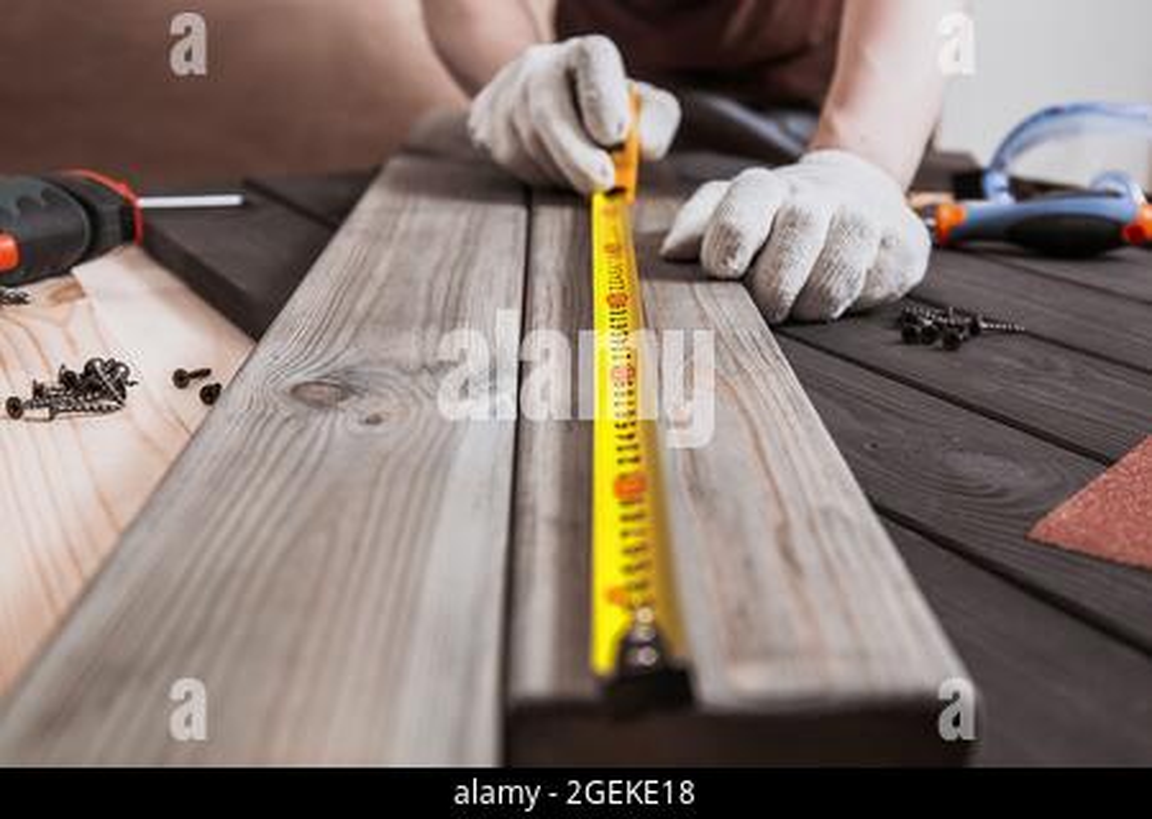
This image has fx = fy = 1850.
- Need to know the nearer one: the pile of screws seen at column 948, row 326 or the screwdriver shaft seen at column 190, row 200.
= pile of screws
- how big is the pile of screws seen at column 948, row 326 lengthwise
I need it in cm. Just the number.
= 6.3
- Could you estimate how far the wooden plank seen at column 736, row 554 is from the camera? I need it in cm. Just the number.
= 62.4
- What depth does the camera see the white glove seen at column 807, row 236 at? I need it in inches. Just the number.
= 34.8
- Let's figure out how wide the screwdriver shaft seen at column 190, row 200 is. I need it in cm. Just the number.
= 0.5
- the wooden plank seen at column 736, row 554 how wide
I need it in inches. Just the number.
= 5.0
